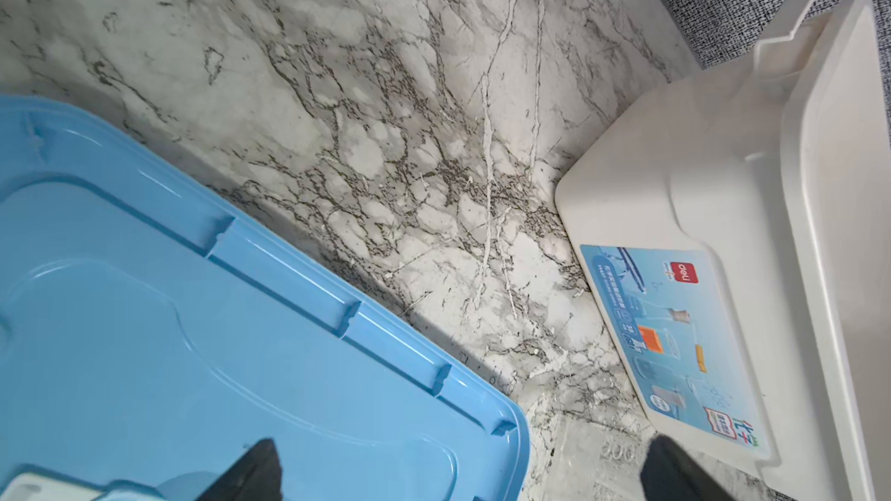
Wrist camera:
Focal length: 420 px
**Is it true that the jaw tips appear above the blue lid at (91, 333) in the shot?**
No.

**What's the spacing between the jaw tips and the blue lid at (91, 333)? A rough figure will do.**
Roughly 6 in.

